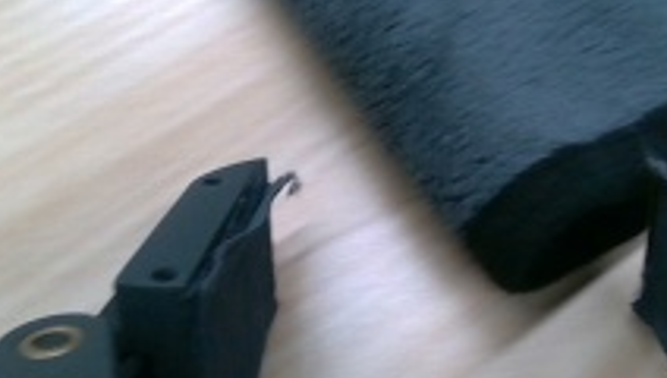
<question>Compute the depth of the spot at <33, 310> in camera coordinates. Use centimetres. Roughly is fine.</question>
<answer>Roughly 11 centimetres.</answer>
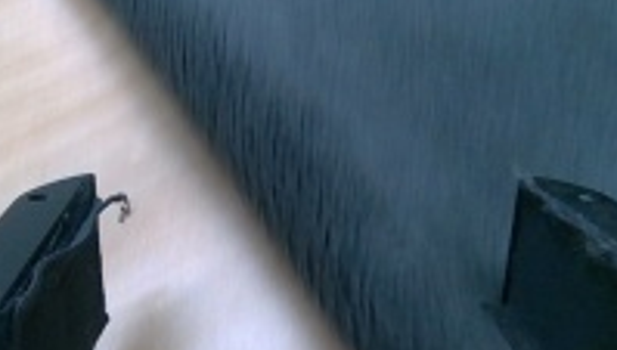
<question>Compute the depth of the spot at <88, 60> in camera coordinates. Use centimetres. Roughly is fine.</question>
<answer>Roughly 15 centimetres.</answer>
